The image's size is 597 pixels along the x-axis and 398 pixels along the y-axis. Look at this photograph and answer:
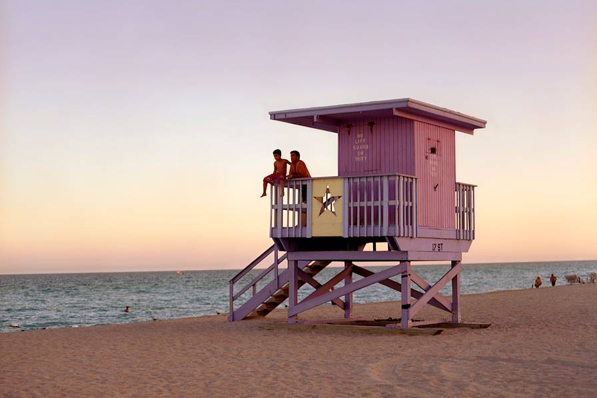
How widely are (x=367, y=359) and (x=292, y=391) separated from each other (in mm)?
3127

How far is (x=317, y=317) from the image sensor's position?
25547 millimetres

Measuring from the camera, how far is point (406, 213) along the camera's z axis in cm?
1747

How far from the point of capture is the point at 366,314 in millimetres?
27172

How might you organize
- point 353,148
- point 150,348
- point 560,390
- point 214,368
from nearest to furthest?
point 560,390, point 214,368, point 150,348, point 353,148

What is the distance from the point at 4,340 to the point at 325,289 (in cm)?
777

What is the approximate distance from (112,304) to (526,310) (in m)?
46.1

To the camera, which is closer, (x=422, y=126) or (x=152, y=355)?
(x=152, y=355)

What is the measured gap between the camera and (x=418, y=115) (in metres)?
18.1

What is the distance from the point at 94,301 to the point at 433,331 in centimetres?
5762

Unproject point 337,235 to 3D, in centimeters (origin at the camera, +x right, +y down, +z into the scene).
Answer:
(89, 83, 1766)

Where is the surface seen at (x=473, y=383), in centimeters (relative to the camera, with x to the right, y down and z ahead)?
(248, 262, 1099)

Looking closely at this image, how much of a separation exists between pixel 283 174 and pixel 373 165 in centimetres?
216

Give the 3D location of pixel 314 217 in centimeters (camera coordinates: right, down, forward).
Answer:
(38, 42, 1798)

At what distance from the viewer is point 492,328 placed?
1922 cm

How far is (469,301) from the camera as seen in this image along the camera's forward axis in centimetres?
3444

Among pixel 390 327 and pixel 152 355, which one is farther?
pixel 390 327

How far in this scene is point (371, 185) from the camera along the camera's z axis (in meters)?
17.4

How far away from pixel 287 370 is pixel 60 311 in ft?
161

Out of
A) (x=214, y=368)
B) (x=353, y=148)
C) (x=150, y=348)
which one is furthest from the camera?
(x=353, y=148)

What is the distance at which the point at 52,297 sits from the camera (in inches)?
3061

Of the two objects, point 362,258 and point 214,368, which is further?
point 362,258

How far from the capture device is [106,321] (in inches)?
1826
